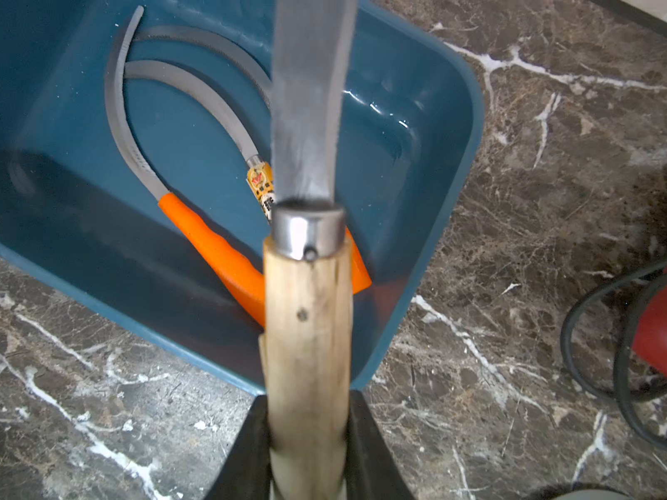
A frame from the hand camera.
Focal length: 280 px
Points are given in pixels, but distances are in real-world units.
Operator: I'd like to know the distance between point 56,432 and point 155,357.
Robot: ~103 millimeters
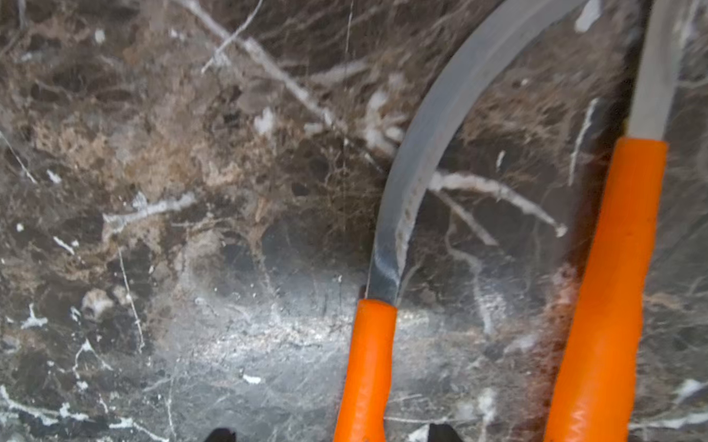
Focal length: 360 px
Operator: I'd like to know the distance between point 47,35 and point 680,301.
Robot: ~257 millimeters
